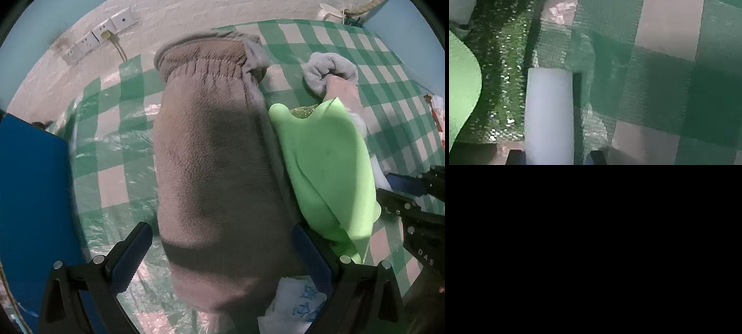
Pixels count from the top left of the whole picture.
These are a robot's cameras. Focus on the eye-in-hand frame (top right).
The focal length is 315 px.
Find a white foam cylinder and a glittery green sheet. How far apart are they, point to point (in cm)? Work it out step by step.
White foam cylinder: pixel (549, 139), depth ≈ 11.8 cm
Glittery green sheet: pixel (503, 57), depth ≈ 12.9 cm
Difference in the image plane ≈ 3.7 cm
Depth difference = 12.9 - 11.8 = 1.1 cm
Straight-line distance = √(difference in the image plane² + depth difference²) = √(3.7² + 1.1²) = 3.9 cm
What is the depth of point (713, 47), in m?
0.133
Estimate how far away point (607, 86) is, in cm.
13.2
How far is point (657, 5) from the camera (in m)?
0.138
